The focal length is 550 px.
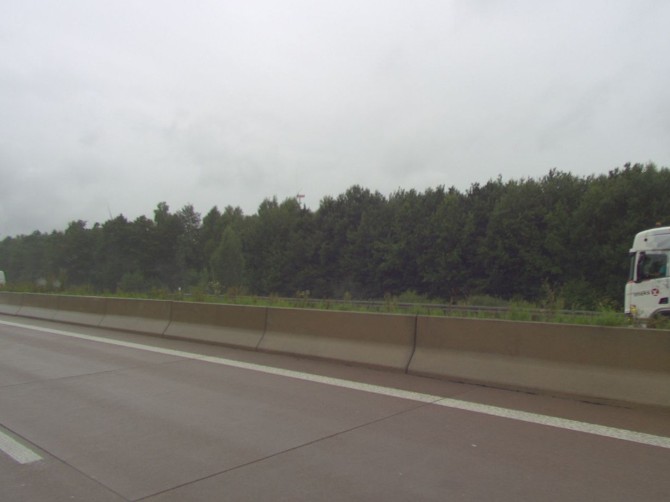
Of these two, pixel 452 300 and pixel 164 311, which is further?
pixel 164 311

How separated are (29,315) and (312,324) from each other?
45.8ft

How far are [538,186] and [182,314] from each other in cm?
5701

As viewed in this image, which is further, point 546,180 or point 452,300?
point 546,180

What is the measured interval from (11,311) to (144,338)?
10641 mm

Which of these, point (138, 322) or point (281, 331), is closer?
point (281, 331)

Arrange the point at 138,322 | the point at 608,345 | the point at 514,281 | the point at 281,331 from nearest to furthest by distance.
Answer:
the point at 608,345, the point at 281,331, the point at 138,322, the point at 514,281

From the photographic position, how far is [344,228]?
248 feet

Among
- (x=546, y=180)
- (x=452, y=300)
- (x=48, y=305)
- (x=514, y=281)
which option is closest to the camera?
(x=452, y=300)

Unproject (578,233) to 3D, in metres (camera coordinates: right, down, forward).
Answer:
(23.94, -1.65, 51.88)

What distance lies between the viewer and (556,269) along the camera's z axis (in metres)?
53.5

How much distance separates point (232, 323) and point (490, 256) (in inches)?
1998

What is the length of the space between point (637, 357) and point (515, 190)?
186 feet

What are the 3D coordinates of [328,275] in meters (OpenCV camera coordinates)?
(-0.77, 3.47, 78.66)

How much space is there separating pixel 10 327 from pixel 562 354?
1649cm

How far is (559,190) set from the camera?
5933 centimetres

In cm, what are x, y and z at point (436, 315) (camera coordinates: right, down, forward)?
(150, 93, 789)

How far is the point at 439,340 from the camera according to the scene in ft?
24.2

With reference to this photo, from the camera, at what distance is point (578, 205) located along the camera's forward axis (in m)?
58.0

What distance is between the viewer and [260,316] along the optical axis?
10364 mm

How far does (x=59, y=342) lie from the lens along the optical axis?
12856 mm

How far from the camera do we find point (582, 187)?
5900 cm

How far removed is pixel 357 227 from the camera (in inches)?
3011
